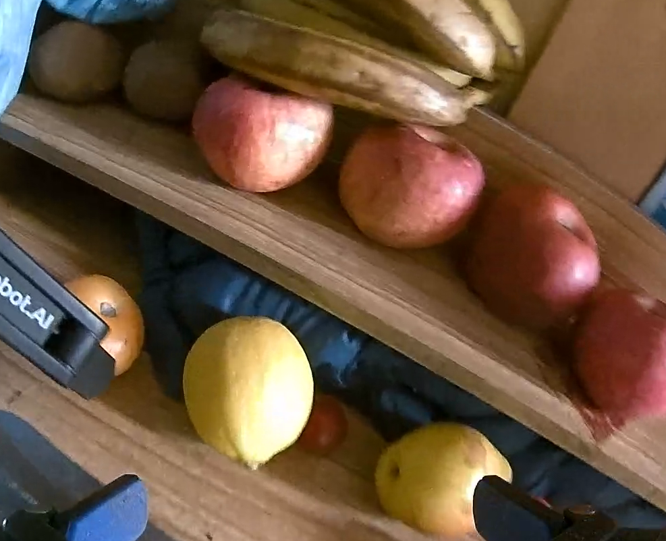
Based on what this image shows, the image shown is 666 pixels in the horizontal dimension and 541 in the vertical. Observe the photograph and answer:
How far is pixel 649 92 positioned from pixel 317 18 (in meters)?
0.17

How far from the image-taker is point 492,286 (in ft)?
0.75

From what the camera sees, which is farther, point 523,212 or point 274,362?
point 523,212

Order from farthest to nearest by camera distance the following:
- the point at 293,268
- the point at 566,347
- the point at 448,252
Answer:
1. the point at 448,252
2. the point at 566,347
3. the point at 293,268

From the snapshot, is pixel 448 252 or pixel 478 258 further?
pixel 448 252

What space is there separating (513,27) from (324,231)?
0.14 m

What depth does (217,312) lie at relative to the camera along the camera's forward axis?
22.8 centimetres

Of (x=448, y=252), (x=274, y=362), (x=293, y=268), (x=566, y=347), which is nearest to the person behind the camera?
(x=274, y=362)

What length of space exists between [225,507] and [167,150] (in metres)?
0.18

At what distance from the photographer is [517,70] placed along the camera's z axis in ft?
0.80

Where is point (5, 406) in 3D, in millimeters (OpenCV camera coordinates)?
(-147, 55, 186)

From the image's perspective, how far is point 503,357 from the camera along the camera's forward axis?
0.718 feet

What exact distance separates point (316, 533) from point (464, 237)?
15.7 centimetres

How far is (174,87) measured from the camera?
0.25 meters

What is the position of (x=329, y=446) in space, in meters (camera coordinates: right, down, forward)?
(-0.001, 0.082, 0.225)

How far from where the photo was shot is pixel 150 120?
0.27 metres

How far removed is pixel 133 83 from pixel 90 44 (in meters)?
0.04

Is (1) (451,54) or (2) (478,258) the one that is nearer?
(1) (451,54)

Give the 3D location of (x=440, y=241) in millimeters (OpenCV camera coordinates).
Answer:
(52, -15, 243)

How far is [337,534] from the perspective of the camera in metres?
0.20

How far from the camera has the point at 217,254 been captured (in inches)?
9.28

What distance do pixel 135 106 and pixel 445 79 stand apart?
0.17m

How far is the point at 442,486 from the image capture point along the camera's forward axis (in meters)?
0.18
